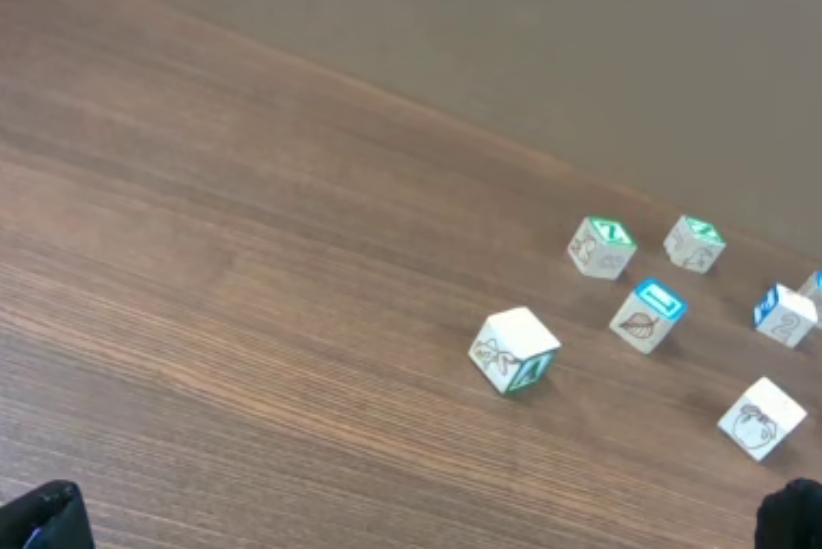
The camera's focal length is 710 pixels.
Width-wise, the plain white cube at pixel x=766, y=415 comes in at 0.038 m.
